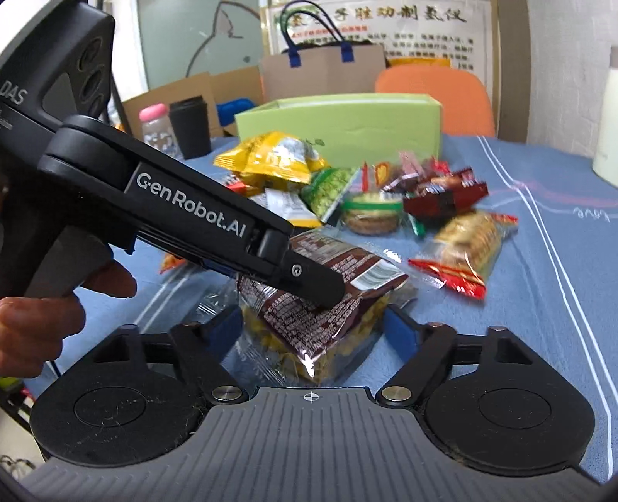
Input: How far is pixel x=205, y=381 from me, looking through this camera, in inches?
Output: It's about 2.4 in away.
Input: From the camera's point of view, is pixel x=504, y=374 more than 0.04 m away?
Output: Yes
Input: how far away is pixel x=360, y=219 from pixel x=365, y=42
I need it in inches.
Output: About 36.3 in.
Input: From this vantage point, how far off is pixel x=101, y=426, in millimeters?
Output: 37 mm.
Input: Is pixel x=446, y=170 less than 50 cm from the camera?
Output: Yes
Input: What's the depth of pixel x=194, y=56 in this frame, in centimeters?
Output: Maybe 118.1 cm.
